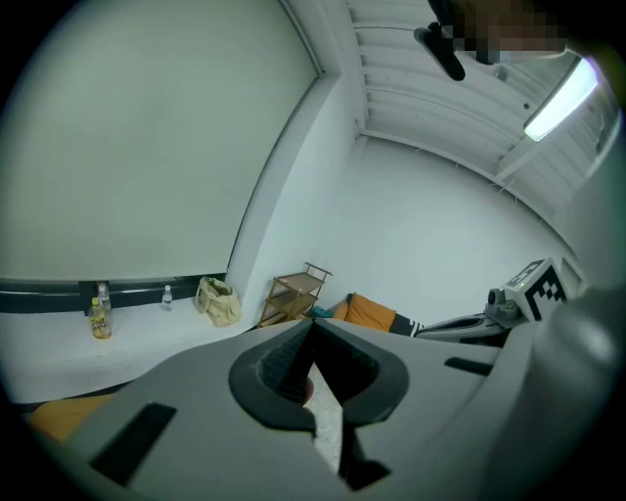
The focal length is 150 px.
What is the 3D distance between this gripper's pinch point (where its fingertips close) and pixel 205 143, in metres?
0.917

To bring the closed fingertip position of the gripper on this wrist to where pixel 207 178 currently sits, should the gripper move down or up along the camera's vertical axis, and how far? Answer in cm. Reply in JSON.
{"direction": "up", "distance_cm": 43.0}

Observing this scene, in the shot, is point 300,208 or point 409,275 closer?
point 300,208

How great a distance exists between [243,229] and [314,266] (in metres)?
1.020

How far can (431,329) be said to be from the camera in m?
0.147

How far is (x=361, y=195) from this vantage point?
1.883 meters

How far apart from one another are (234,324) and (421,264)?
2.093 m

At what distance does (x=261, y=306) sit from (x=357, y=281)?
1.181 meters

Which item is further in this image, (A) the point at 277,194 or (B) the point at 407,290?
(B) the point at 407,290

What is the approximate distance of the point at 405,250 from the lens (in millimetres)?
1670

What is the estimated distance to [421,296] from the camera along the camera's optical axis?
1558 millimetres

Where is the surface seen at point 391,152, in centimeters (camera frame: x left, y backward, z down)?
(-114.8, -176.6, -139.0)

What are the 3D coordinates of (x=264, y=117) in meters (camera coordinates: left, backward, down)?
(0.319, -0.775, -0.875)

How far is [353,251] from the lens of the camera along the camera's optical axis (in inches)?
73.40

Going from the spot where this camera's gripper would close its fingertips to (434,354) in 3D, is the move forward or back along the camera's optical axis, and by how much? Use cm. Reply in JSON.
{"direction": "back", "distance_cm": 6.9}

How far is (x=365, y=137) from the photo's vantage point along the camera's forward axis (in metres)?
1.858

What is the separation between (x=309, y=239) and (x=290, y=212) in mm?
589

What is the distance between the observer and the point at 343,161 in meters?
1.755

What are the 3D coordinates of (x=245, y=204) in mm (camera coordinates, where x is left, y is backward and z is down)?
(473, -985, -310)

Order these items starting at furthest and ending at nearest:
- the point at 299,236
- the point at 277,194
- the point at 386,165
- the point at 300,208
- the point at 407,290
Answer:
the point at 386,165 > the point at 407,290 > the point at 299,236 > the point at 300,208 > the point at 277,194

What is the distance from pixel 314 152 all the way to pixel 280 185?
17.96 inches

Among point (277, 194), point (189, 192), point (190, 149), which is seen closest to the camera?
point (190, 149)

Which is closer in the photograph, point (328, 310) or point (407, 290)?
point (407, 290)

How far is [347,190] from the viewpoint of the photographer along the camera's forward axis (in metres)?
1.941

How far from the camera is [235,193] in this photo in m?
0.861

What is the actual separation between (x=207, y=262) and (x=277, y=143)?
1.015 meters

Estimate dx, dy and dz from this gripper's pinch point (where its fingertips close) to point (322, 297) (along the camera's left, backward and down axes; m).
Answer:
(-0.129, -1.835, 0.623)
